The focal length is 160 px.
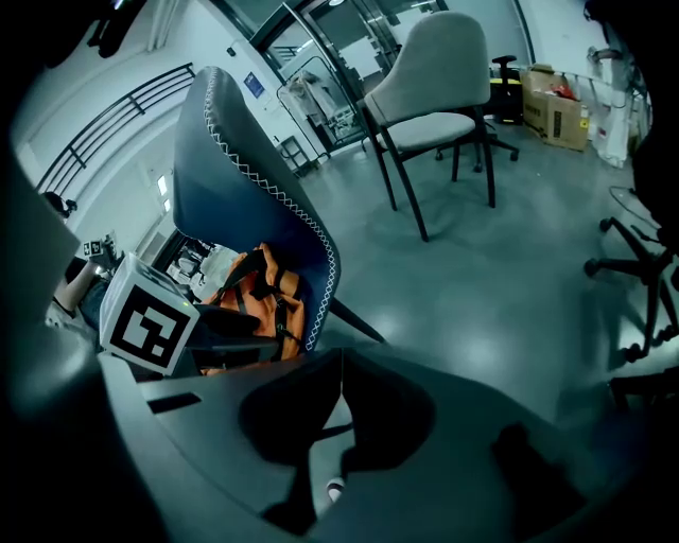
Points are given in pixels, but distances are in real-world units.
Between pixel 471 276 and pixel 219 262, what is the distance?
1.397 m

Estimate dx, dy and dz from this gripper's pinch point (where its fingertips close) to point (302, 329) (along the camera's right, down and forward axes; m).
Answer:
(-0.052, 0.029, 0.117)

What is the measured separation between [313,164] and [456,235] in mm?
2974

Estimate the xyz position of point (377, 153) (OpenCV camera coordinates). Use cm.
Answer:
(15.0, -53.5, 61.0)

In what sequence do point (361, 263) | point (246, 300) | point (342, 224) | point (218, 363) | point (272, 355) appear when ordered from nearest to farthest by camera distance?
1. point (218, 363)
2. point (272, 355)
3. point (246, 300)
4. point (361, 263)
5. point (342, 224)

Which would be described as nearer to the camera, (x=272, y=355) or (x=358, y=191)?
(x=272, y=355)

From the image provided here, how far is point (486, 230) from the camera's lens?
579mm

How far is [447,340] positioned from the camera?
0.471 meters

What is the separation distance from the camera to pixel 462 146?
3.254 feet

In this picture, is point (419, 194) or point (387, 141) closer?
point (387, 141)

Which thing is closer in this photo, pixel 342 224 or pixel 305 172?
pixel 342 224

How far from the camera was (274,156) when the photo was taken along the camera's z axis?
0.140 meters

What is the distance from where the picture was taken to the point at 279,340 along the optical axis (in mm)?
207

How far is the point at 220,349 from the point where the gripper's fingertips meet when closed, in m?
0.124

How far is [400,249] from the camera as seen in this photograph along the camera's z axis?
76.1 cm

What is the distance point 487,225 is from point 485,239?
9.0 cm

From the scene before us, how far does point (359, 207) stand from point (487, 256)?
2.903ft

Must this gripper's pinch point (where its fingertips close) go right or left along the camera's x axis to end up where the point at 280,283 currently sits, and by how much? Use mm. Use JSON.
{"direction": "left", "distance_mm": 88}

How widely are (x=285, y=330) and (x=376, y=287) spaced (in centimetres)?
55.3

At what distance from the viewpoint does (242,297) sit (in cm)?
26.7

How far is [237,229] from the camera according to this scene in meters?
0.298

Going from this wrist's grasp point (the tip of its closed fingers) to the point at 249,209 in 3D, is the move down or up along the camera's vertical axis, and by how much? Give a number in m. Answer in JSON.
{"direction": "up", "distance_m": 0.152}

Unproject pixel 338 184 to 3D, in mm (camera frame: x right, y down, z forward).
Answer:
(-48, -969, 1609)

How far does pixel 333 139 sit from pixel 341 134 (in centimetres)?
29.3

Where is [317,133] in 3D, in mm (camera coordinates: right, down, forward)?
(-473, -2591, 2390)

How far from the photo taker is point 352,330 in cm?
66.7

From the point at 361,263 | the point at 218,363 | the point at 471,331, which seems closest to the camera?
the point at 218,363
